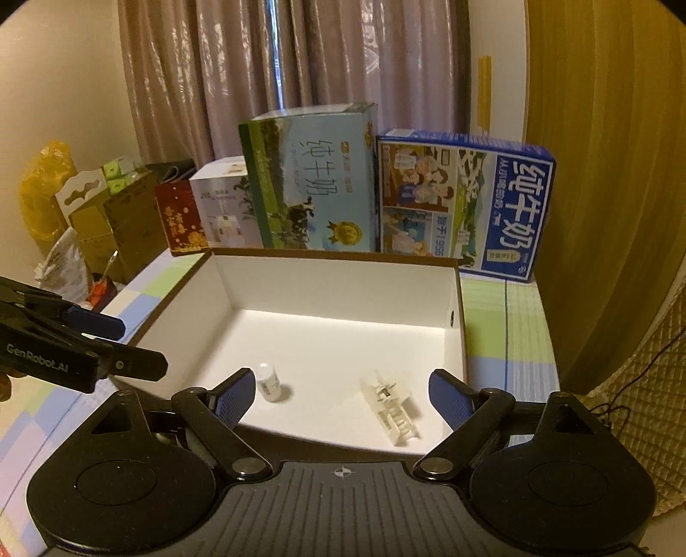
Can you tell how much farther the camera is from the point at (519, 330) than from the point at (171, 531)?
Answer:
0.381 metres
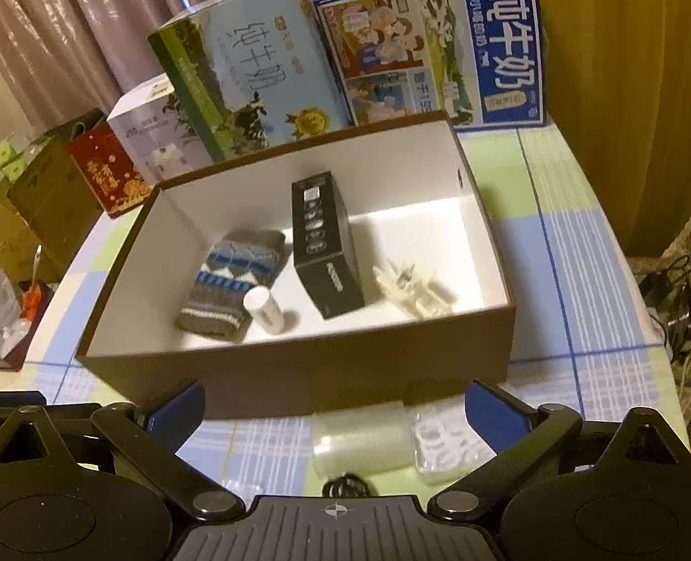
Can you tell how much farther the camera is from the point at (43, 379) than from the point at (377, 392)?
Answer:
0.157 metres
